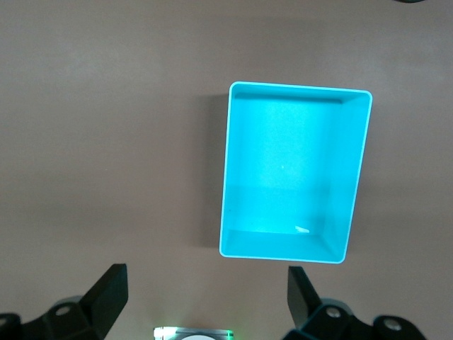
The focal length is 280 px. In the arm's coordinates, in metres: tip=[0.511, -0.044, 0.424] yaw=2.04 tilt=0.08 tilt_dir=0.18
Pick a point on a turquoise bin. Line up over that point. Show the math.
Turquoise bin: pixel (296, 137)
Spot straight below the gripper: (224, 166)
Offset right in the image ~ 0.147 m
Offset up in the image ~ 0.048 m
Image right, in the arm's axes = (cos(yaw), sin(yaw)) = (cos(2.04), sin(2.04)) = (-0.452, 0.892)
Image up, in the arm's axes = (-sin(yaw), cos(yaw)) = (-0.892, -0.452)
Move = offset right * image right + offset up * image up = 0.147 * (-0.452, 0.892) + 0.048 * (-0.892, -0.452) = (-0.109, 0.109) m
Target = tip + move = (0.511, -0.044) + (-0.109, 0.109) = (0.402, 0.065) m
Distance to move = sqrt((-0.109)**2 + 0.109**2) = 0.154 m
Lined up before moving (within 0.02 m)? 0.154 >= 0.02, so no
